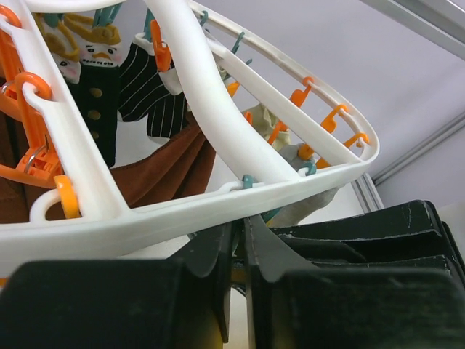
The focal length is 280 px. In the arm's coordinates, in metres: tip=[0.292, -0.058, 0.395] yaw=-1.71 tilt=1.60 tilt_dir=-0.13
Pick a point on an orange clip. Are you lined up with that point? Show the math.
Orange clip: at (70, 203)
Where the gripper would land, going straight down: (238, 211)
Gap right in the image ≈ -0.071 m
Gap up in the image ≈ -0.033 m (measured parallel to the ground, though from here the point appears above the landing spot)
Image right, in the arm's axes = (cos(yaw), sin(yaw)) = (cos(-1.71), sin(-1.71)) = (-0.139, -0.990)
Image up, in the arm's axes = (-sin(yaw), cos(yaw)) = (0.990, -0.139)
Move = gap right · image right + gap up · image up = -0.071 · (-0.139, -0.990) + (-0.033) · (0.990, -0.139) = (-0.023, 0.075) m
New position = tip + move = (0.292, -0.058) + (-0.023, 0.075) = (0.269, 0.017) m
Distance to move = √((-0.023)² + 0.075²) = 0.078 m
Lined up (within 0.02 m)? 0.078 ≥ 0.02, so no
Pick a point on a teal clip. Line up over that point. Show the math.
Teal clip: at (205, 18)
Where the gripper would land, going straight down: (238, 211)
Gap right in the image ≈ -0.039 m
Gap up in the image ≈ 0.207 m
Image right, in the arm's axes = (cos(yaw), sin(yaw)) = (cos(-1.71), sin(-1.71)) = (-0.139, -0.990)
Image up, in the arm's axes = (-sin(yaw), cos(yaw)) = (0.990, -0.139)
Move = gap right · image right + gap up · image up = -0.039 · (-0.139, -0.990) + 0.207 · (0.990, -0.139) = (0.210, 0.010) m
New position = tip + move = (0.292, -0.058) + (0.210, 0.010) = (0.502, -0.048) m
Distance to move = √(0.210² + 0.010²) = 0.210 m
Lined up already (within 0.02 m)? 0.210 ≥ 0.02, so no
